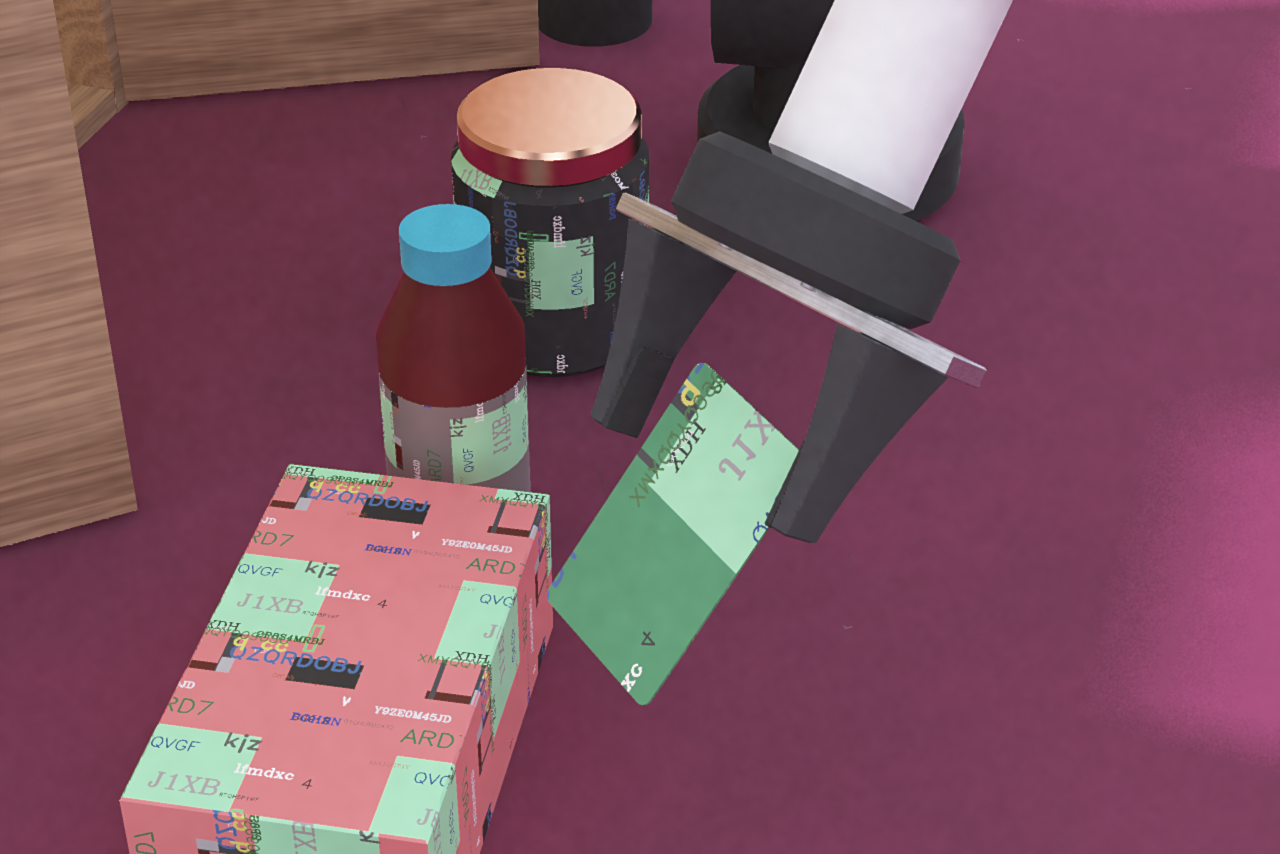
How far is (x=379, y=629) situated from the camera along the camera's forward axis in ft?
2.326

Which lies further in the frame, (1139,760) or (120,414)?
(120,414)

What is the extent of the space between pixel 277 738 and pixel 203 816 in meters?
0.034

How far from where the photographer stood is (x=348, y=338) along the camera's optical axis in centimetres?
94.2

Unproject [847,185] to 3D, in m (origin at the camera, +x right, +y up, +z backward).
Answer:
(0.056, 0.065, -0.619)

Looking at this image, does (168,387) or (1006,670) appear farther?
(168,387)

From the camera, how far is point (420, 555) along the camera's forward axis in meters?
0.738

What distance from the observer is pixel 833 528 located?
0.844 m

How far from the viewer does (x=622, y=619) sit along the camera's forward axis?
2.153 ft

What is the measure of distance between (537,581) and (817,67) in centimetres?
21.8

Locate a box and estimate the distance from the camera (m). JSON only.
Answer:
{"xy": [355, 675], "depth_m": 0.692}

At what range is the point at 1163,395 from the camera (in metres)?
0.911

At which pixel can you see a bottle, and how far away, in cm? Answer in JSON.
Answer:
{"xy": [453, 359], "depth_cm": 75.8}

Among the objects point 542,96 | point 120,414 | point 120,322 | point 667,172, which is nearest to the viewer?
point 120,414

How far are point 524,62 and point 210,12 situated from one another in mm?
154

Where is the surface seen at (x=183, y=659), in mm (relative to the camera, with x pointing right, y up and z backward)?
(-157, -80, -786)

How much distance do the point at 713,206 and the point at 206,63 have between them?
543 millimetres

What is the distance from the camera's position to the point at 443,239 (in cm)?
74.8

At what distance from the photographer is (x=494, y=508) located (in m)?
0.757
